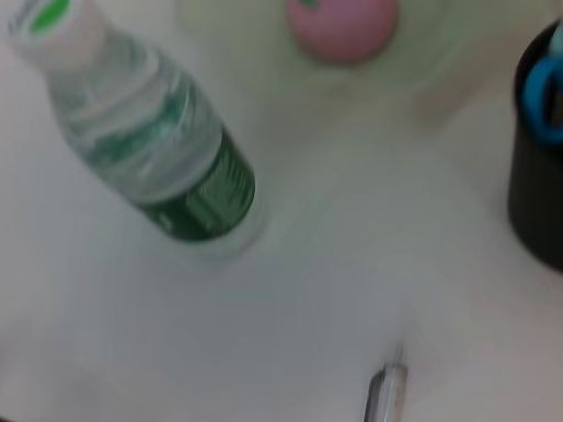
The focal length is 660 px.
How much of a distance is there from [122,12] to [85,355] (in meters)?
0.24

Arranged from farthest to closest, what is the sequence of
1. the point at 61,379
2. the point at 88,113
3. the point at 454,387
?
the point at 61,379, the point at 454,387, the point at 88,113

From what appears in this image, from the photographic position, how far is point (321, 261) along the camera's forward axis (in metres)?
0.34

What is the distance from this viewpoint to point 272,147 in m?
0.38

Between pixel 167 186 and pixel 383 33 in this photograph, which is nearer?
pixel 167 186

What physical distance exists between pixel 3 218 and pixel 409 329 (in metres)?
0.26

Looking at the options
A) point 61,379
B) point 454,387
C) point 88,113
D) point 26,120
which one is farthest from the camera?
point 26,120

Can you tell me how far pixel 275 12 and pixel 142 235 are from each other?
0.16 m

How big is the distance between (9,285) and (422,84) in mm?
264

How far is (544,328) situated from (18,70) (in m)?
0.37

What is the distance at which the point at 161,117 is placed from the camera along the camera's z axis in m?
0.27

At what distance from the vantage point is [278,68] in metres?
0.41

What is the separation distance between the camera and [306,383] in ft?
1.05

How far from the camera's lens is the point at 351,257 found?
0.34 meters

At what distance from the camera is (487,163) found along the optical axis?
344mm

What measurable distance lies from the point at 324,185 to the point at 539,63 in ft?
0.47

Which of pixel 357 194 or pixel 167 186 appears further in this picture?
pixel 357 194

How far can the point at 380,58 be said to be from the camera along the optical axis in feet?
1.25

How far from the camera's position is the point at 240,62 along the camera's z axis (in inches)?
16.38

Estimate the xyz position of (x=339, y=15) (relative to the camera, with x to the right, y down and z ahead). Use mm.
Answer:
(31, -106, 359)

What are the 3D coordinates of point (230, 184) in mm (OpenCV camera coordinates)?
(-24, -13, 313)

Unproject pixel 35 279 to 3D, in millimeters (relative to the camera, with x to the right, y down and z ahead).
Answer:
(-142, 39, 385)
